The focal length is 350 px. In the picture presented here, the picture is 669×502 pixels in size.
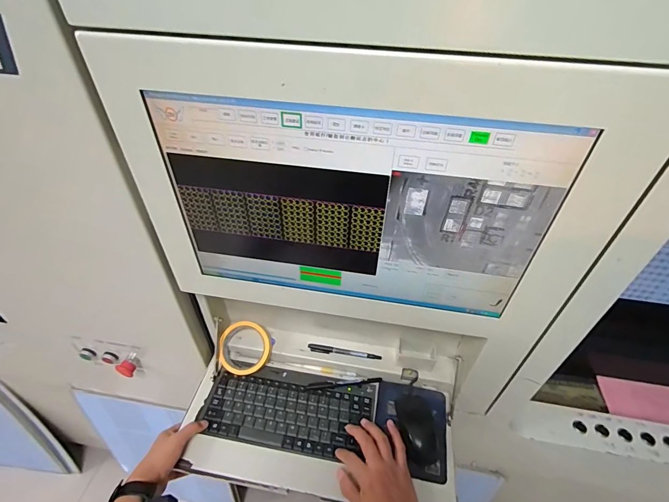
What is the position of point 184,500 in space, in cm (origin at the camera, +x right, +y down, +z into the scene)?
(-48.8, 81.4, 115.6)

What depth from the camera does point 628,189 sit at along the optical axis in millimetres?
321

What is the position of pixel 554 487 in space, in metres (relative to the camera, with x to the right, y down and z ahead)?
(0.852, 0.918, 1.375)

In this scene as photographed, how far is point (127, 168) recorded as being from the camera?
15.79 inches

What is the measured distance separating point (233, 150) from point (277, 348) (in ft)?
1.465

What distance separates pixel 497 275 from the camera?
41.5cm

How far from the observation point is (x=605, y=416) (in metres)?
0.698

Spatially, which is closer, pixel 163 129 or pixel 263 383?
pixel 163 129

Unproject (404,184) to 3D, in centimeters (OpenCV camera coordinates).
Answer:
(7.0, -6.7, 35.6)

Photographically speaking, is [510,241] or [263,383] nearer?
[510,241]

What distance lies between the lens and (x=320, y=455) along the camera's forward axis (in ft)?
1.862

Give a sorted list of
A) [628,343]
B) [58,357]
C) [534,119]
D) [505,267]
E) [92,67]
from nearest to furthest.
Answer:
1. [534,119]
2. [92,67]
3. [505,267]
4. [628,343]
5. [58,357]

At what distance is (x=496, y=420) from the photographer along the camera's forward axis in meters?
0.633

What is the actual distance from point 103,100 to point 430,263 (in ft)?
1.261

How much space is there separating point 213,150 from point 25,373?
1349mm

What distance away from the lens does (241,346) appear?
69.0cm

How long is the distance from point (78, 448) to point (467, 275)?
1.592m

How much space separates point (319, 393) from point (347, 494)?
0.166 metres

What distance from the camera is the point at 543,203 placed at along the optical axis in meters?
0.345

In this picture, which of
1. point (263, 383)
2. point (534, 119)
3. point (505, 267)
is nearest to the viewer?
point (534, 119)

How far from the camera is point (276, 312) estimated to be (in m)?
0.707

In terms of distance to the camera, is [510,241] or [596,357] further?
[596,357]

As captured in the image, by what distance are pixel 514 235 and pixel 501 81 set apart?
0.159 meters
